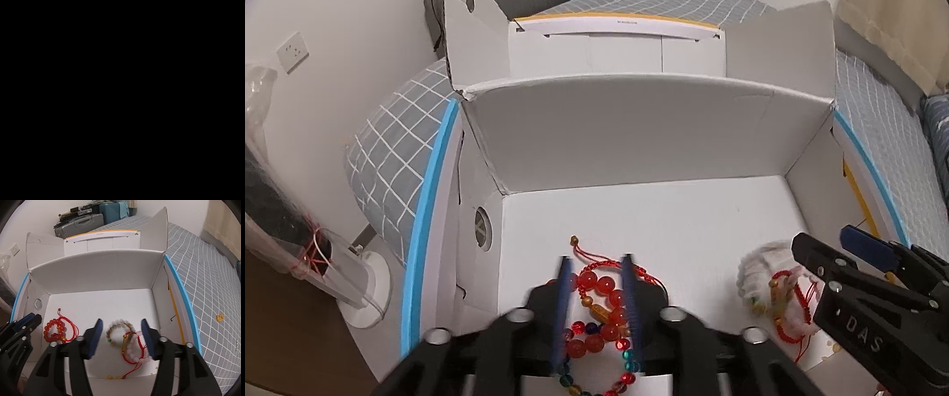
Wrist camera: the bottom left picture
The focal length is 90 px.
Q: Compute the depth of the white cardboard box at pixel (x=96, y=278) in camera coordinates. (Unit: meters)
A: 0.206m
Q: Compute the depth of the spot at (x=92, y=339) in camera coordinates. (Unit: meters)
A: 0.078m
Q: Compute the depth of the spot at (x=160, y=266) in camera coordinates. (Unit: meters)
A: 0.181m
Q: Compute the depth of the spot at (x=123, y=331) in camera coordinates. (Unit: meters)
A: 0.195m
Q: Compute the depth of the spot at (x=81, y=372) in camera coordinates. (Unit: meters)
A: 0.039m
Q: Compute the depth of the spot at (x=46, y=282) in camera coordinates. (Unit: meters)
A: 0.190m
